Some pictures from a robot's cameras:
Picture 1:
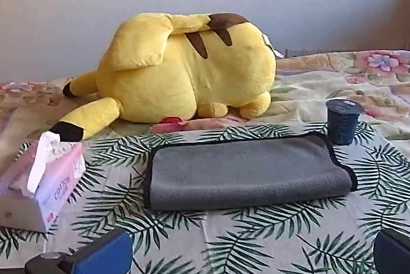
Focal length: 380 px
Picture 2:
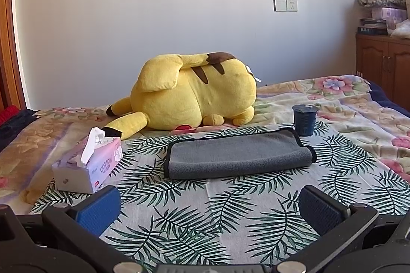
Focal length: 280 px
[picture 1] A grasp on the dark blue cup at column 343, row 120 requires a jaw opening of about 5.6 cm.
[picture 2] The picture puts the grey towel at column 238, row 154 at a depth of 55.8 cm.
